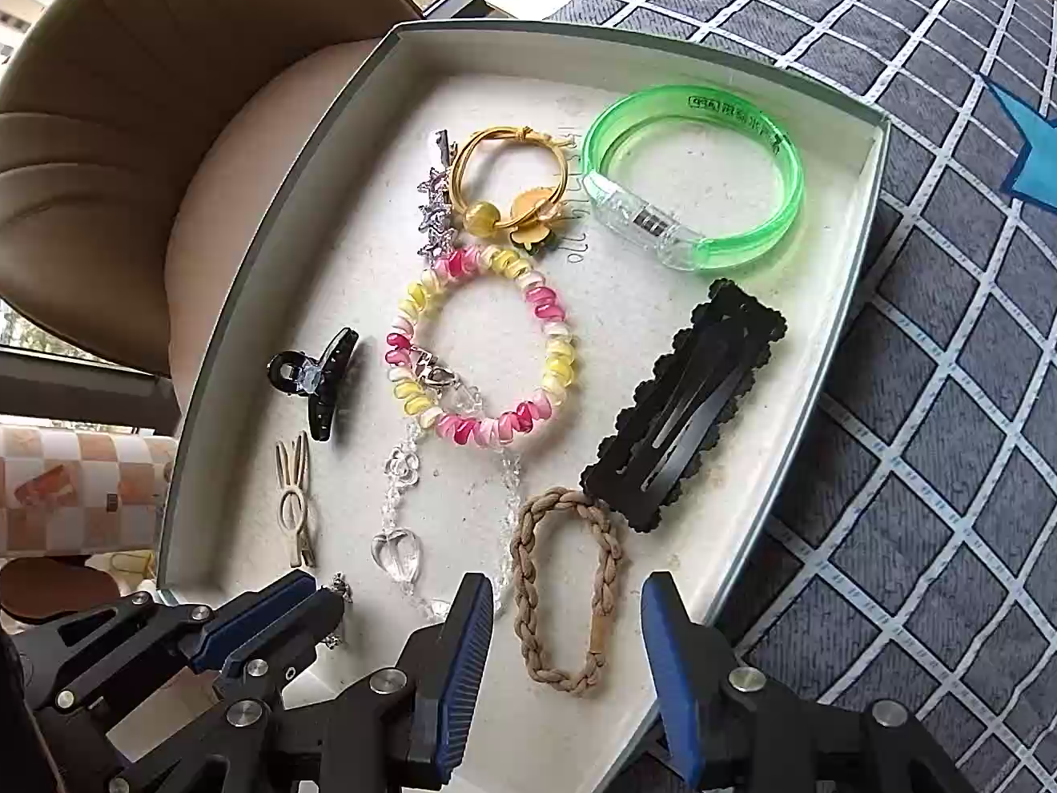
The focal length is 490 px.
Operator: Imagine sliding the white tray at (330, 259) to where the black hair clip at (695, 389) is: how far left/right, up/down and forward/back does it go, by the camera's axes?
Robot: 144 millimeters to the right; 68 millimeters down; 42 millimeters back.
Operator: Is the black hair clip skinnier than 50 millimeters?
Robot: Yes.
